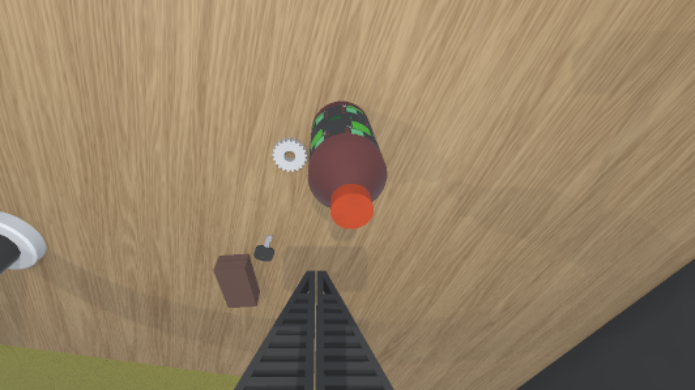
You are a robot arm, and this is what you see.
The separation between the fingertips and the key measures 29.1 cm.
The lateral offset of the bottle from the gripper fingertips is 2.1 cm right.
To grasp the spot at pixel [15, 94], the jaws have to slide left.
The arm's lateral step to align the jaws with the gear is 3.7 cm left.
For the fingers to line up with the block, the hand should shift 12.0 cm left.
